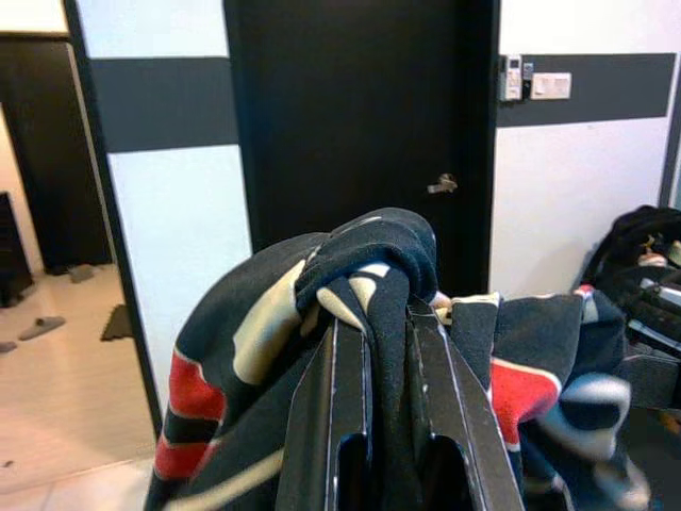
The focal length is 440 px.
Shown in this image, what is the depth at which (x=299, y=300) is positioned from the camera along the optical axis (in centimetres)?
9.9

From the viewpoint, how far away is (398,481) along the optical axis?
6.9 centimetres

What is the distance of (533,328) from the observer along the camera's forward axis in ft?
0.37

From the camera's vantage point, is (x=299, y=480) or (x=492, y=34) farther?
(x=492, y=34)

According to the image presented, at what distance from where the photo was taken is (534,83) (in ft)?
4.31

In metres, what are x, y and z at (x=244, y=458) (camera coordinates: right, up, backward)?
(-0.020, -0.042, -0.087)

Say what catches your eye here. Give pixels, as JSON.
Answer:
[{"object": "black door", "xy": [351, 118]}]

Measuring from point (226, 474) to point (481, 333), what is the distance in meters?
0.07

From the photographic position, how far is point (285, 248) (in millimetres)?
125

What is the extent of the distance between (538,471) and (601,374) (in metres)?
0.04

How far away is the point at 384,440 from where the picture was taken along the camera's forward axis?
73 mm

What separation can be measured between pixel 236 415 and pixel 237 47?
3.608ft

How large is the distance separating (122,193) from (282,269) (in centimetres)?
104.9

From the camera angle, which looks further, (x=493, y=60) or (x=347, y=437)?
(x=493, y=60)

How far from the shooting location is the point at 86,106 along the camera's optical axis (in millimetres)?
959

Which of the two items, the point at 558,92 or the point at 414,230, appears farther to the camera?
the point at 558,92

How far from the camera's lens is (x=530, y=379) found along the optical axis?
4.00 inches

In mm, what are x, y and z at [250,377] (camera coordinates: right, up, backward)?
(-22, -30, -103)
